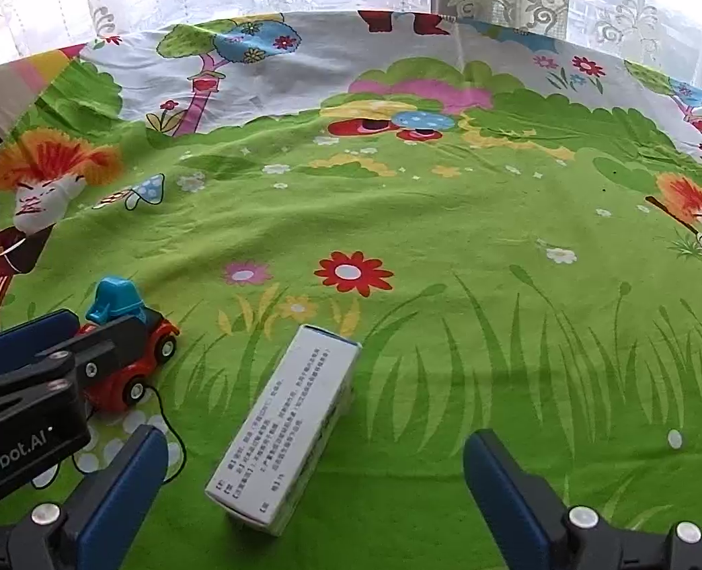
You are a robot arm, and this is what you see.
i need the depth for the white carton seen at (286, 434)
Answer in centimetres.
12.5 centimetres
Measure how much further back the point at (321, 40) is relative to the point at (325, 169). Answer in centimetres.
12.5 centimetres
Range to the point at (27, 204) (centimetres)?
25.6 centimetres
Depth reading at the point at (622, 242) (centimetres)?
23.7 centimetres
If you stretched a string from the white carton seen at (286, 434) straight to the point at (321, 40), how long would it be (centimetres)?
44.2 centimetres
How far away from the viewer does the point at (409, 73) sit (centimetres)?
40.5 centimetres
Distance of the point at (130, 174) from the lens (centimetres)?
30.7 centimetres
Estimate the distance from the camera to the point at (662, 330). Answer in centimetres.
18.7 centimetres
